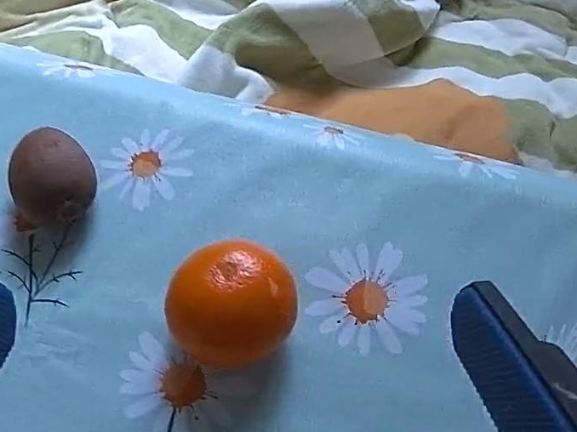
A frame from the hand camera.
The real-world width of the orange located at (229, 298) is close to 6 cm.
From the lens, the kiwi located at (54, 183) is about 26 cm away.
